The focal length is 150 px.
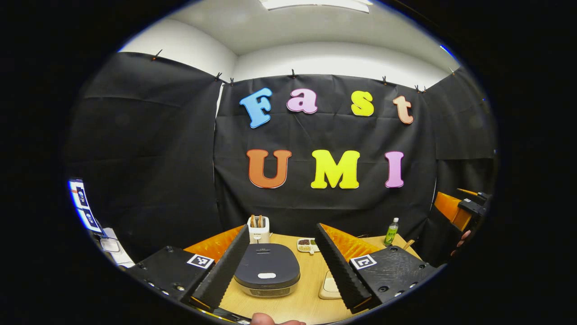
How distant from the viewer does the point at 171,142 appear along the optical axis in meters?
0.695

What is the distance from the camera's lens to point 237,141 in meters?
1.035

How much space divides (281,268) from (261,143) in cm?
88.0

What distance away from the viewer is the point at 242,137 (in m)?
1.037

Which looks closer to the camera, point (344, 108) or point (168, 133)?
point (168, 133)

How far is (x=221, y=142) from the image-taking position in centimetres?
102.9

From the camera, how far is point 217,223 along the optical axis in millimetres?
989

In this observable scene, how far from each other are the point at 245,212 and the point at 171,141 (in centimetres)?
78.4

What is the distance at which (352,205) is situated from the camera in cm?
86.0

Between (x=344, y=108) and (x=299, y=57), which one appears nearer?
(x=344, y=108)

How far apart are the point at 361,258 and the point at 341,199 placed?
90.7 centimetres

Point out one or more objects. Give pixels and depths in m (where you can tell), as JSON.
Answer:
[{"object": "wooden table", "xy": [311, 300]}, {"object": "pale button", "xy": [267, 275]}, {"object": "white chopstick holder", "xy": [259, 229], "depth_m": 0.644}]

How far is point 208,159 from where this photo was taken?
0.972m

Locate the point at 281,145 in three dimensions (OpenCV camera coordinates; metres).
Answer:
(-0.040, -0.151, 0.990)

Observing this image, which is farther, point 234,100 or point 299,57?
point 299,57

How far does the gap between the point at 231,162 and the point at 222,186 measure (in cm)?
22.9

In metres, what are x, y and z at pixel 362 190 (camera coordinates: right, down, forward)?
(0.494, 0.191, 0.853)

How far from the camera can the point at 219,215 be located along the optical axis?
103.0 centimetres
